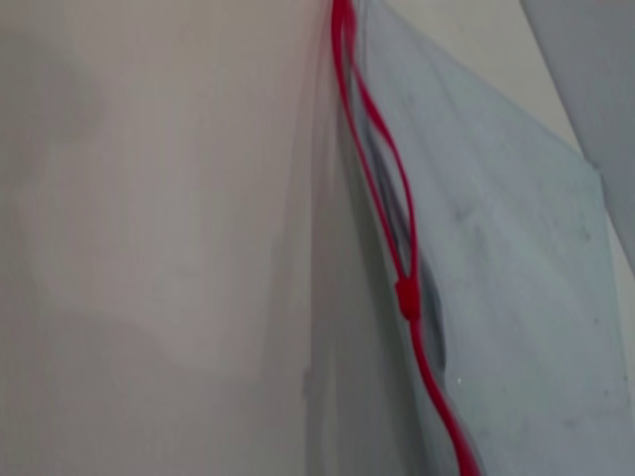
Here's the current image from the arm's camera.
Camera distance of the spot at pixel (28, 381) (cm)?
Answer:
16.2 cm
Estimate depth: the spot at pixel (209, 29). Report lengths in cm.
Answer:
24.5 cm
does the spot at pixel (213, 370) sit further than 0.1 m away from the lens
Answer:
yep
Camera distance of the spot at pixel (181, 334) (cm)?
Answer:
19.0 cm
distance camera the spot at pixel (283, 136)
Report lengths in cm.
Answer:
24.7 cm
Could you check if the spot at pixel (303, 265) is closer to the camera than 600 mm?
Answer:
yep
